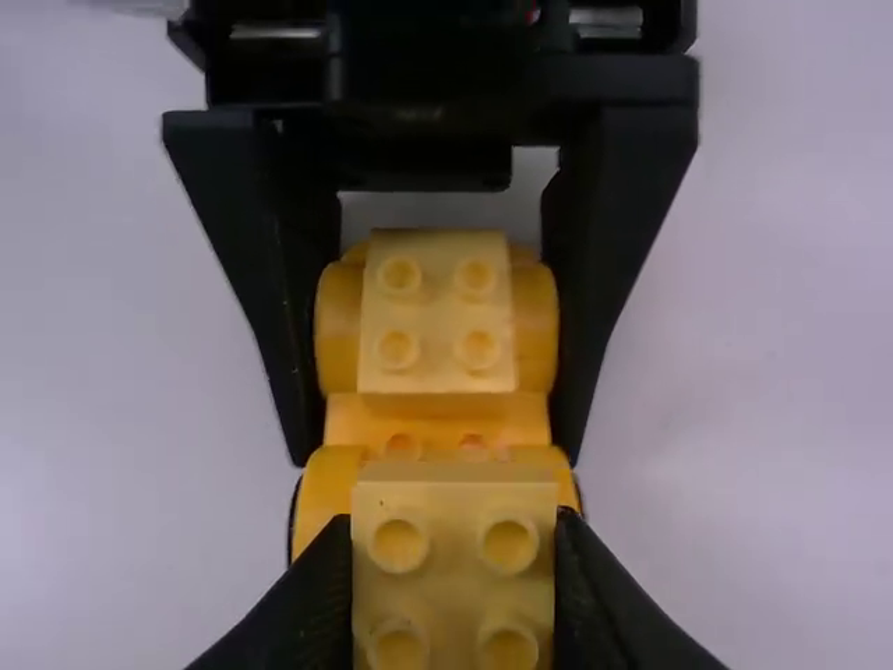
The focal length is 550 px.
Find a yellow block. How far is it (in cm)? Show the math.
Pixel: (436, 307)
Endpoints: (360, 312), (511, 312)
Apparent size = 511 - 360 = 151 px
Physical size: about 3.1 cm
Depth = focal length * physical size / apparent size = 550 * 3.1 / 151 = 11.3 cm
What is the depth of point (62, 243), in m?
0.174
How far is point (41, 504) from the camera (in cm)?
13.8
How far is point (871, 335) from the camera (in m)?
0.155
